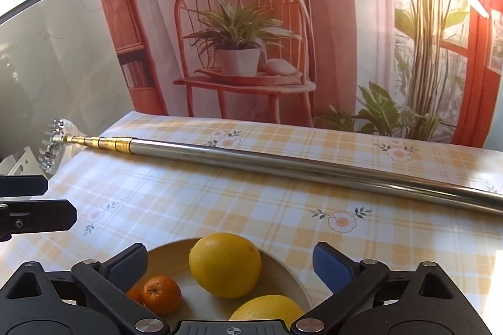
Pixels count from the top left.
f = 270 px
1. Setting something down next to the long metal pole located at (398, 185) but not between the long metal pole located at (398, 185) and the lemon located at (225, 261), which side of the long metal pole located at (398, 185) should it go, left or right?
Right.
2. Which half of the photo would a careless crop have to discard to lose the long metal pole located at (398, 185), left or right?
Right.
